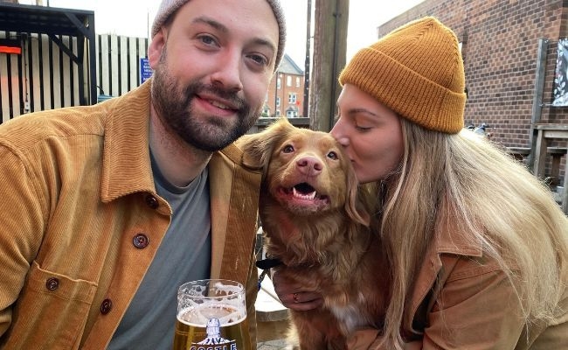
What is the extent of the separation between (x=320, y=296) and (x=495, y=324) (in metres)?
0.83

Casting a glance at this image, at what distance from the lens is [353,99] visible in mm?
2021

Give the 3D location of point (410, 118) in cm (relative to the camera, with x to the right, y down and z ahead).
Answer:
(52, -23, 193)

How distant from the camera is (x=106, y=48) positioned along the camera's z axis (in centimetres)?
988

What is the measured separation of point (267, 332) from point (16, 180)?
223 centimetres

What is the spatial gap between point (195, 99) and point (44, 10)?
293 inches

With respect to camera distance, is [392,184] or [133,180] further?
[392,184]

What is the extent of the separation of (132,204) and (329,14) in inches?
99.9

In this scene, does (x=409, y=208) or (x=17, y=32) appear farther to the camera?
(x=17, y=32)

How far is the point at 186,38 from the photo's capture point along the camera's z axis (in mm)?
1585

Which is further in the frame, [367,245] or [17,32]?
[17,32]

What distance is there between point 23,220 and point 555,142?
770cm

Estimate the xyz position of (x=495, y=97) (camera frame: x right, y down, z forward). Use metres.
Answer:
(4.25, -1.55, 9.37)

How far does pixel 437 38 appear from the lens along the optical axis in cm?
197

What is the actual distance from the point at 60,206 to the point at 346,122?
4.12ft

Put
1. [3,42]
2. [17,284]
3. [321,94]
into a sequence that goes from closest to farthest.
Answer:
[17,284], [321,94], [3,42]

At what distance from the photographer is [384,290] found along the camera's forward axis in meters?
2.15

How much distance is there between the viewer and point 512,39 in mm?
8906

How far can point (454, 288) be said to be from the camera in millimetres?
1677

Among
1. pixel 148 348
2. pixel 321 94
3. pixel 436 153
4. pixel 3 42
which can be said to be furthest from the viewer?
pixel 3 42

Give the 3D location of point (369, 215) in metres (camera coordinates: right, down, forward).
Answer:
(0.41, 0.20, 2.25)

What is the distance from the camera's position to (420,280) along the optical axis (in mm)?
1742

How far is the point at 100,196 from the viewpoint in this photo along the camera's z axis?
4.49ft
